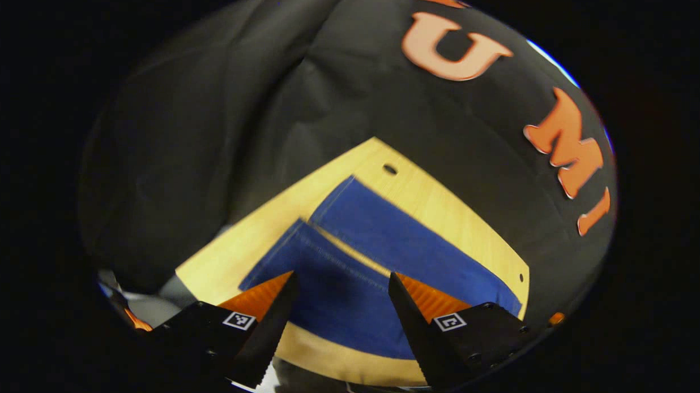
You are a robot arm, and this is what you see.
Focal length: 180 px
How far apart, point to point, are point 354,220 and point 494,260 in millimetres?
584 millimeters
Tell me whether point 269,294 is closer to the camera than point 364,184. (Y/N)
Y
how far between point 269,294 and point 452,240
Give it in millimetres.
525 millimeters
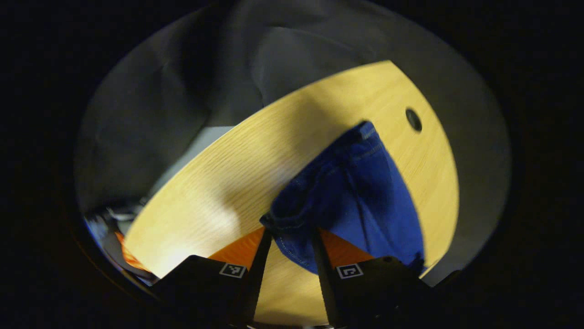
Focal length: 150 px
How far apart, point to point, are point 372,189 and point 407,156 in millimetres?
102 millimeters
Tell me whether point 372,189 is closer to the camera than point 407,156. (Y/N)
Y
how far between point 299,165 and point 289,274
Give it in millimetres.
168 millimeters
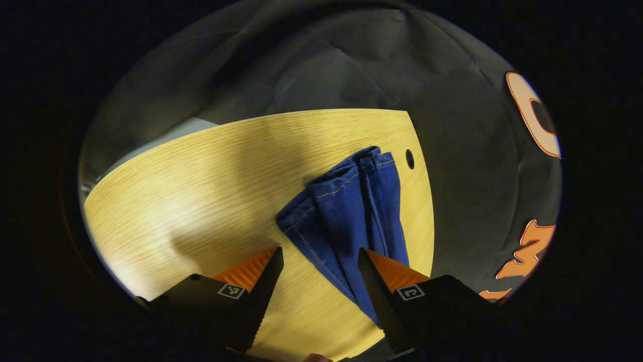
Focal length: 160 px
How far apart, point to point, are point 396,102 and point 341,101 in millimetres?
198 millimeters
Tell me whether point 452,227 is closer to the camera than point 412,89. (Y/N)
N
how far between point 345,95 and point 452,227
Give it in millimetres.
696 millimeters
